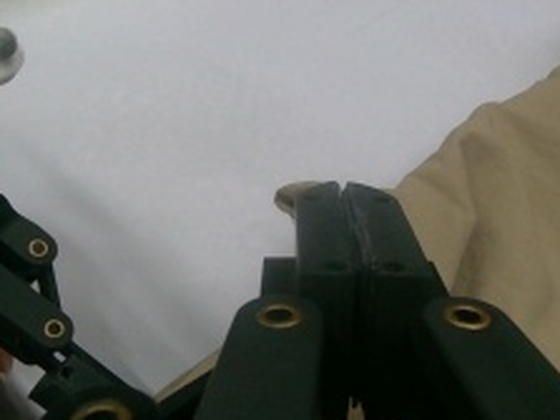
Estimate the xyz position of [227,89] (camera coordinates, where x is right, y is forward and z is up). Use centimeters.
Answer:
(-2.7, 28.9, 6.3)

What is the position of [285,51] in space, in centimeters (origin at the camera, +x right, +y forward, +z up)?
(0.3, 31.6, 9.1)

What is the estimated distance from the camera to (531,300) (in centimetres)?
17.1

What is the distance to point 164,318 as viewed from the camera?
19.3 centimetres

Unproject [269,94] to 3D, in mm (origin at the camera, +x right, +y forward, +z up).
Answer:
(-5, 287, 60)

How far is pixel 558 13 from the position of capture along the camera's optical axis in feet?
1.134

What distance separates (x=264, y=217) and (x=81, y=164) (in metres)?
0.090

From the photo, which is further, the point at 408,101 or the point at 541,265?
the point at 408,101

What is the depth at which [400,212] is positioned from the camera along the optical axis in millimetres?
104

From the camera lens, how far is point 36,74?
30.2cm

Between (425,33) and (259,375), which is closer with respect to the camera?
(259,375)

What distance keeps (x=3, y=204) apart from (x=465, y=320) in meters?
0.120

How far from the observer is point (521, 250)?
0.180 meters

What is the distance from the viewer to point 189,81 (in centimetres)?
29.5

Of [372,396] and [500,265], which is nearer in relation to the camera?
[372,396]

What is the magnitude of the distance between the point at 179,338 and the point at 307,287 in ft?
0.384

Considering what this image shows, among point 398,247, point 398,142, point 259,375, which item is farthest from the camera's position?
point 398,142

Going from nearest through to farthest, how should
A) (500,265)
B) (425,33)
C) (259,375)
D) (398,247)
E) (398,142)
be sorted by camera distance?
(259,375) < (398,247) < (500,265) < (398,142) < (425,33)

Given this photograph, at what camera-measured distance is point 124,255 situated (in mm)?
213

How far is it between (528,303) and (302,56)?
0.195m

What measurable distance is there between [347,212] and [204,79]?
0.210 m

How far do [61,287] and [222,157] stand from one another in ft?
0.296

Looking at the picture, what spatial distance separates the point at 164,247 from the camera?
216mm
